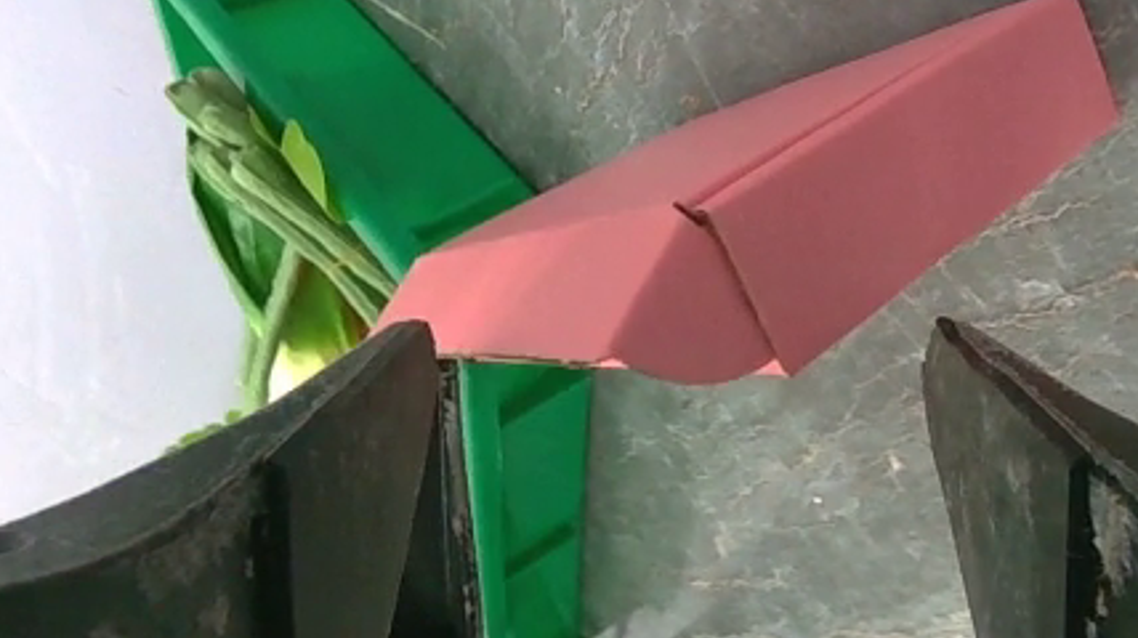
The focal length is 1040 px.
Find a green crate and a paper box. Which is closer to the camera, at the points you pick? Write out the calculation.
Green crate: at (416, 179), depth: about 34.7 cm
Paper box: at (729, 248), depth: about 13.0 cm
Compare the depths: 13.0 < 34.7
Answer: paper box
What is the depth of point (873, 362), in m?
0.25
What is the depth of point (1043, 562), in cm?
10.3
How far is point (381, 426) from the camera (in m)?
0.13
